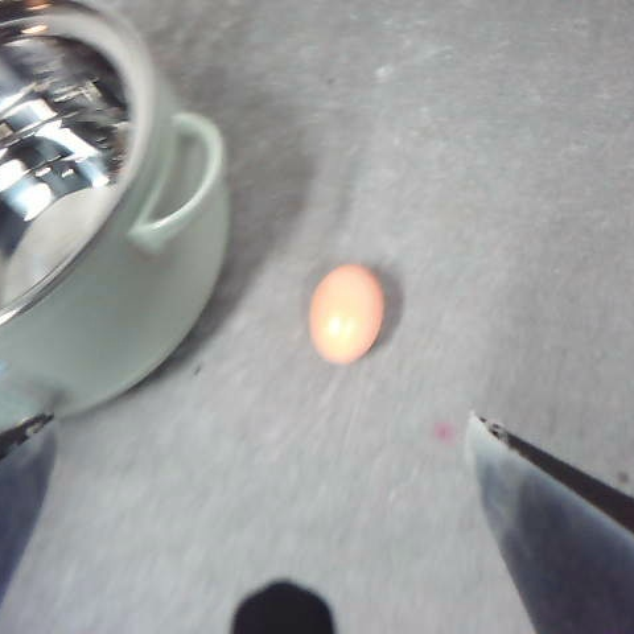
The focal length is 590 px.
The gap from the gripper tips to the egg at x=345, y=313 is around 21.0 cm.
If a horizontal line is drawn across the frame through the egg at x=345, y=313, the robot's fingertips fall below it.
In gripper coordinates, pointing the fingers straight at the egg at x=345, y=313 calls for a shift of 4.0 cm to the right and 4.9 cm down.
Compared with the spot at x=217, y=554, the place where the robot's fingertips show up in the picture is higher.
